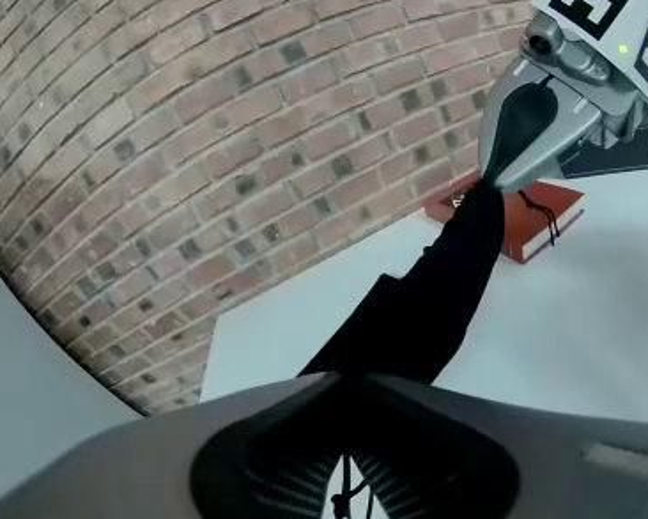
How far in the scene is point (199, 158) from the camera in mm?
455

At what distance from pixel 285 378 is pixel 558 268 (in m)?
0.412

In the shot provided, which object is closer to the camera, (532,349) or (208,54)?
(532,349)

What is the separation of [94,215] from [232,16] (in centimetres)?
46.2

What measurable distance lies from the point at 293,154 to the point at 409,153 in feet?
0.823

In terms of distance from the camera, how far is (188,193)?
479 millimetres

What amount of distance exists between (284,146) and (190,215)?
0.752 ft

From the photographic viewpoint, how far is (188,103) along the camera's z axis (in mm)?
408

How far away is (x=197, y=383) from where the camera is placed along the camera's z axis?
687 mm

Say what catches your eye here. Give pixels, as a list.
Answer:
- drawstring [344,500]

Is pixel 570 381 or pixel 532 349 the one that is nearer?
pixel 570 381

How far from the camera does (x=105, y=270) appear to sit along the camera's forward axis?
502mm

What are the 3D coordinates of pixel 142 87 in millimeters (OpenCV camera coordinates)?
(-329, -301, 375)

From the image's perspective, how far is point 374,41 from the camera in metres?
0.416

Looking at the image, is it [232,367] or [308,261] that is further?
[308,261]

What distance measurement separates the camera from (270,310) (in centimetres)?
53.4

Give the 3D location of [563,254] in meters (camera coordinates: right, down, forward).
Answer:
(0.337, -0.003, 0.297)

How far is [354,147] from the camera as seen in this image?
1.662ft
